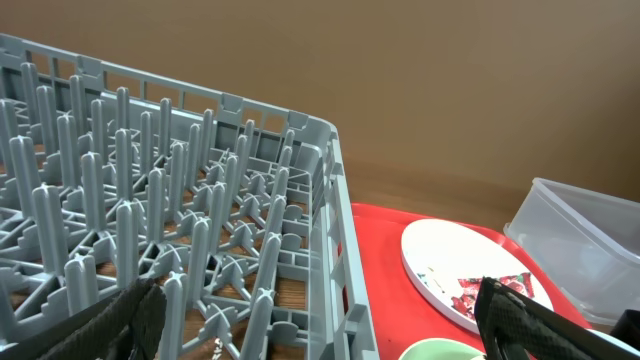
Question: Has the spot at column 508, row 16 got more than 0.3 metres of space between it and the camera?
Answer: Yes.

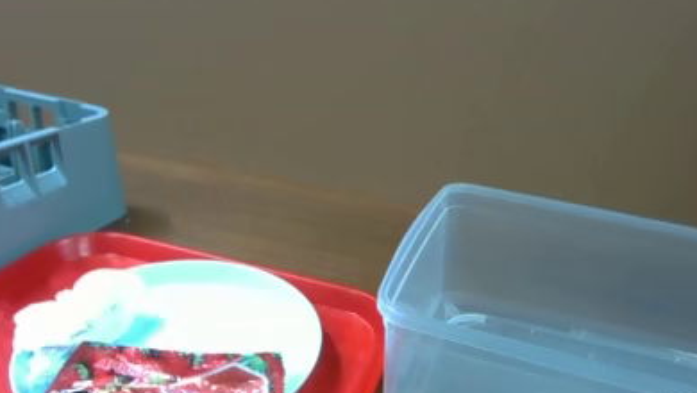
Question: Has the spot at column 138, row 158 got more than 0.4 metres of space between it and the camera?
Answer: Yes.

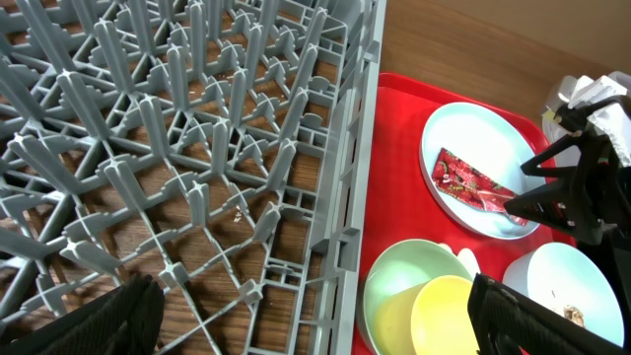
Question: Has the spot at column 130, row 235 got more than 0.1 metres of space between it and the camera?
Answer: Yes.

